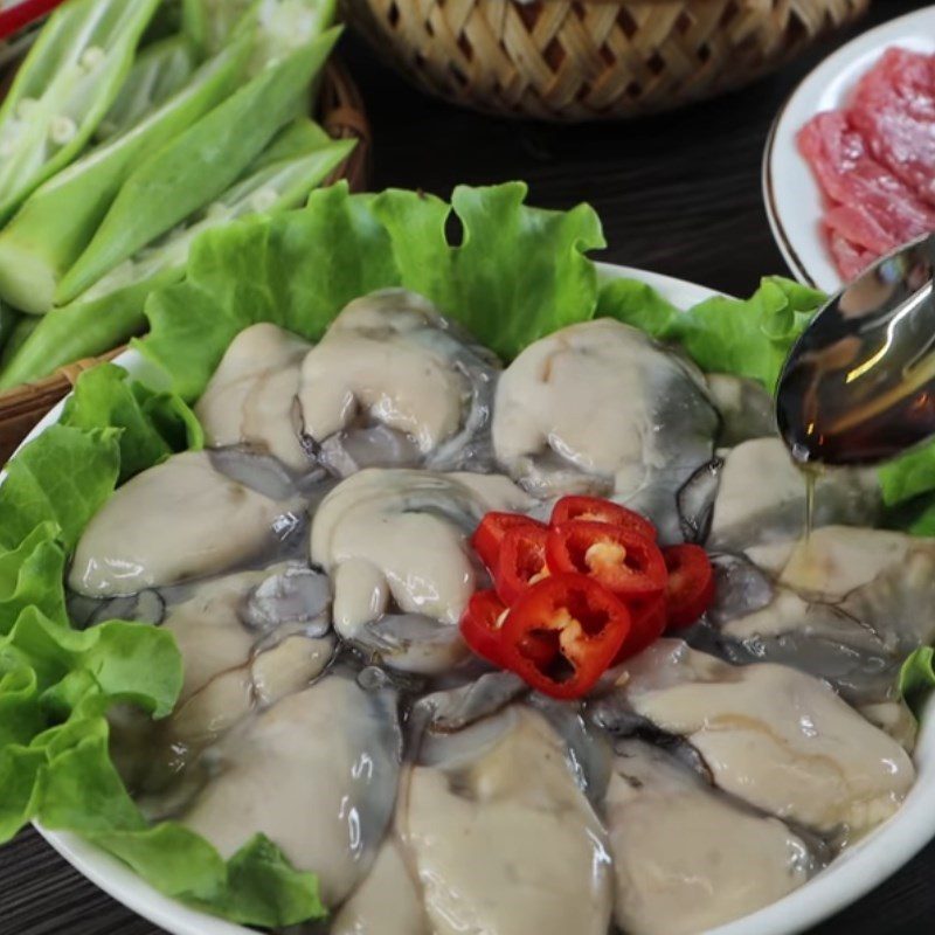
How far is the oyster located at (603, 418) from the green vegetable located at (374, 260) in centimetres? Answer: 7.9
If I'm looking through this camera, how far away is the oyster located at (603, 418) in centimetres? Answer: 44.5
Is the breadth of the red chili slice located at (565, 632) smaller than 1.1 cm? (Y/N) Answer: N
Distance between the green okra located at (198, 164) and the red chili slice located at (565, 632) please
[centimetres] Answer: 21.0
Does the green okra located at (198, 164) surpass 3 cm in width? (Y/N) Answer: N
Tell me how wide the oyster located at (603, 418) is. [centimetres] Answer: 4.6
